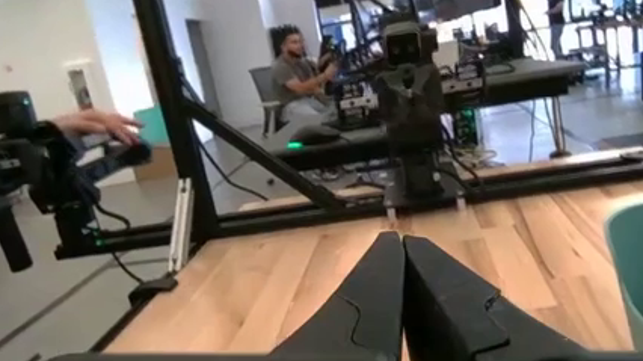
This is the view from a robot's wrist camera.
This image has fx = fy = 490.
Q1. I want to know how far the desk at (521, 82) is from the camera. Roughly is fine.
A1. That's 103 centimeters.

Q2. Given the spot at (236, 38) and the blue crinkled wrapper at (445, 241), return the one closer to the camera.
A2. The camera can't see the blue crinkled wrapper from here.

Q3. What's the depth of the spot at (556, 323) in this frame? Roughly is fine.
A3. Roughly 42 centimeters from the viewpoint.

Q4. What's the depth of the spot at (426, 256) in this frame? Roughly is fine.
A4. That's 9 centimeters.

